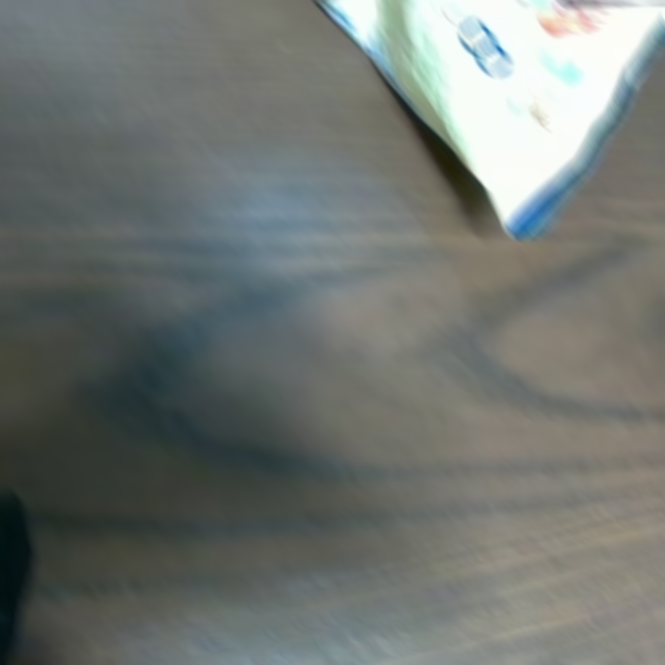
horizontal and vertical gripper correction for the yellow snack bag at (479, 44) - Right: 4.4 cm, up: 4.8 cm.
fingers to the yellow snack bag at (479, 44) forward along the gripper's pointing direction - 16.6 cm.
